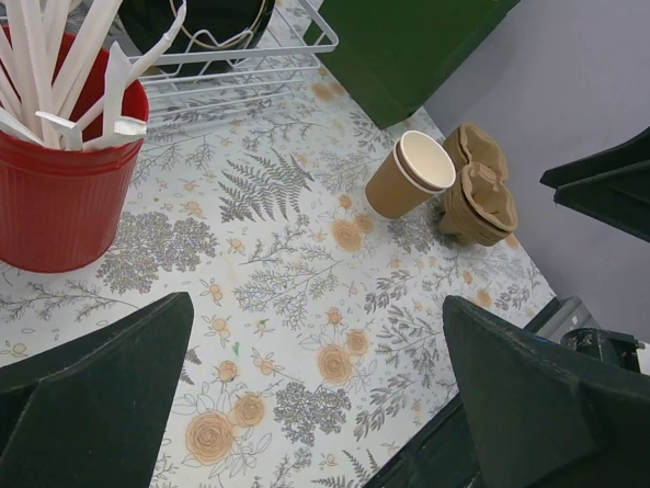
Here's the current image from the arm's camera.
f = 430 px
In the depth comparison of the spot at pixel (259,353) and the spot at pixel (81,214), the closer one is the spot at pixel (81,214).
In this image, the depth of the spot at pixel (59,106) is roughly 0.294 metres.
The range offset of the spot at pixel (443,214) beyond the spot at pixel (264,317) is 0.256 metres.
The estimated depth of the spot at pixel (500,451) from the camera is 0.102 metres.
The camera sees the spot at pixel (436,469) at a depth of 0.449 metres.
